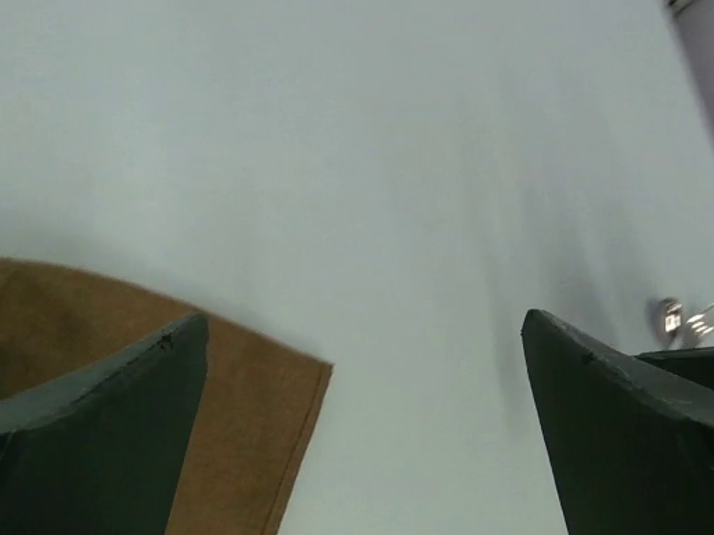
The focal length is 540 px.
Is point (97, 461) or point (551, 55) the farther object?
point (551, 55)

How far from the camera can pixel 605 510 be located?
0.10 metres

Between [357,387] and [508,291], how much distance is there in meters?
0.18

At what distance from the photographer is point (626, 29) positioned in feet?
2.33

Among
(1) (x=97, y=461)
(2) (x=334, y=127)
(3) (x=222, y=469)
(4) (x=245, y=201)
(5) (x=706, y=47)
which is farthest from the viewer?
(5) (x=706, y=47)

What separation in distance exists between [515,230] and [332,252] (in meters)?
0.19

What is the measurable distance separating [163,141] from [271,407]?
0.20 m

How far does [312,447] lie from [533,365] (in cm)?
25.5

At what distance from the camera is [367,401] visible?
0.39 meters

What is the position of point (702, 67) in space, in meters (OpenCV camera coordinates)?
(0.516, -0.300, 0.783)

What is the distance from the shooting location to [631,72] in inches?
26.83

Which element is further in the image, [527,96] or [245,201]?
[527,96]

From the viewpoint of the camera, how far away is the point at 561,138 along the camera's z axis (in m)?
0.58

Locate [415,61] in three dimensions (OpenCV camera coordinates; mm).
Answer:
(56, -201, 518)

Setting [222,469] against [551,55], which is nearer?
[222,469]

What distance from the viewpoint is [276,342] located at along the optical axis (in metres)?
0.38

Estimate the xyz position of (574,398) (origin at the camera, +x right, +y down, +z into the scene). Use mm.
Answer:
(46, 28, 113)

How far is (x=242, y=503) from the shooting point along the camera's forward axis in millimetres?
337

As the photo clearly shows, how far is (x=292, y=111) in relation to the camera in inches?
17.31

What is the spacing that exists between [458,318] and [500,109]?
238 millimetres

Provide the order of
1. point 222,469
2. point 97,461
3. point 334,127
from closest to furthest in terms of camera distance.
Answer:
point 97,461 < point 222,469 < point 334,127

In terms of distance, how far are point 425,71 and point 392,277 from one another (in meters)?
0.22

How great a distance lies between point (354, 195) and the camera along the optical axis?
442mm
